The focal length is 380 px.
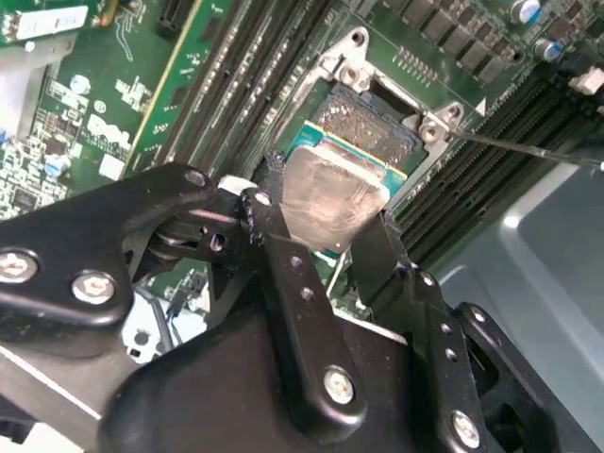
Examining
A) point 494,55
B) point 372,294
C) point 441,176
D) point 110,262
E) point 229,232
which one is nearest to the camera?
point 110,262

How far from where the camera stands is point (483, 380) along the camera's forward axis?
0.327 feet

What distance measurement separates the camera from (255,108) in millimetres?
171

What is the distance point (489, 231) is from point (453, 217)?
2.3 cm

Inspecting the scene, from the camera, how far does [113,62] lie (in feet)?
0.530

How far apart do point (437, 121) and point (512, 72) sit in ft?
0.122

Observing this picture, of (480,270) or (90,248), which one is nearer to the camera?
(90,248)

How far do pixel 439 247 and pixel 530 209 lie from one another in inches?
1.97

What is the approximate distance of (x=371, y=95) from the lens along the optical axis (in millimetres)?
168

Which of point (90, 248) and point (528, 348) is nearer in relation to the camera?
point (90, 248)

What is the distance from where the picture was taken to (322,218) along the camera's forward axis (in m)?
0.151

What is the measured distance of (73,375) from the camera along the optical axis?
2.19 inches

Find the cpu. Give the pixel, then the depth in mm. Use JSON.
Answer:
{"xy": [332, 193], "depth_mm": 144}

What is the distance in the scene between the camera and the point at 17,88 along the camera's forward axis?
0.159m

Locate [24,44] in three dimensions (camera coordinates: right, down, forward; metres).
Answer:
(-0.081, -0.053, 0.108)

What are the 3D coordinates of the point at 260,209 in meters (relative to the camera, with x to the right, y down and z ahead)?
(-0.011, -0.004, 0.107)

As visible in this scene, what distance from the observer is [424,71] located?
162 millimetres
